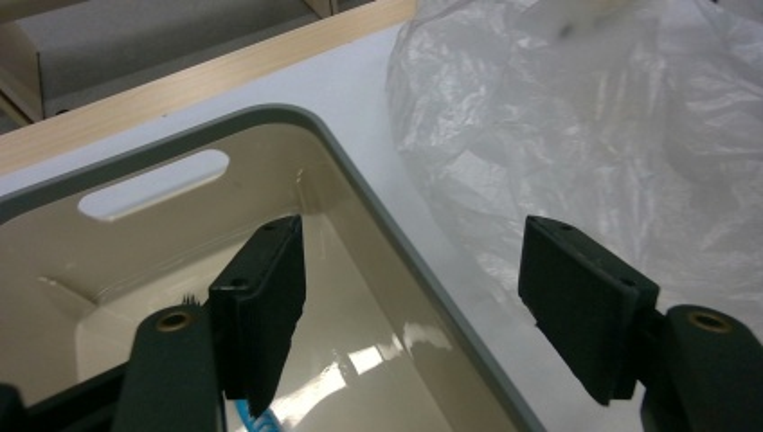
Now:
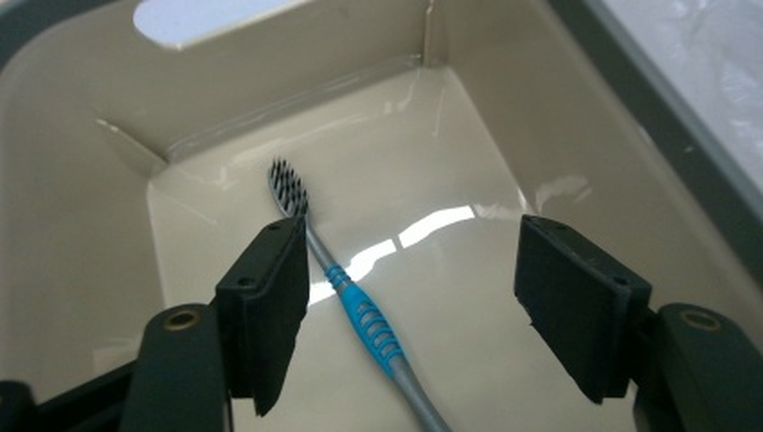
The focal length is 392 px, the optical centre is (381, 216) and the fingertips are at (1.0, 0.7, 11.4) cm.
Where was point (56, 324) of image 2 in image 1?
out of view
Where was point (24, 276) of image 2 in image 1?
out of view
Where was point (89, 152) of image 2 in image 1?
[27, 304]
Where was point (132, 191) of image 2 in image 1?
[61, 332]
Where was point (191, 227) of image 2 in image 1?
[113, 358]
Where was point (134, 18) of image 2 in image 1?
[78, 205]
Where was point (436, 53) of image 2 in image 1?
[312, 204]
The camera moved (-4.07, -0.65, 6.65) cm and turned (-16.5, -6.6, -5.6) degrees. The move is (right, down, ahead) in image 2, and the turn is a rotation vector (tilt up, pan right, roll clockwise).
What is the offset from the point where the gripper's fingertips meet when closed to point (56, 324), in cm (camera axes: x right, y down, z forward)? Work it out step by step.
Same point in image 1: out of view, so can't triangulate
Depth by eye ≈ 12.9 cm
Right of the camera = (x - centre x) * depth / focal length = (56 - 381) * 12.9 / 392 = -10.7 cm
Down from the camera = (y - centre y) * depth / focal length = (324 - 216) * 12.9 / 392 = 3.6 cm
Offset = (right, down, depth) - fingertips = (-10.7, 3.6, 12.9) - (1.0, 0.7, 11.4) = (-11.7, 2.9, 1.5) cm
Between the fingers? no
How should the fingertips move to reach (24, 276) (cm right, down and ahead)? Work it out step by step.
Same point in image 1: out of view, so can't triangulate
Depth by eye ≈ 12.4 cm
Right of the camera = (x - centre x) * depth / focal length = (24 - 381) * 12.4 / 392 = -11.3 cm
Down from the camera = (y - centre y) * depth / focal length = (276 - 216) * 12.4 / 392 = 1.9 cm
Offset = (right, down, depth) - fingertips = (-11.3, 1.9, 12.4) - (1.0, 0.7, 11.4) = (-12.3, 1.2, 1.0) cm
Between the fingers? no
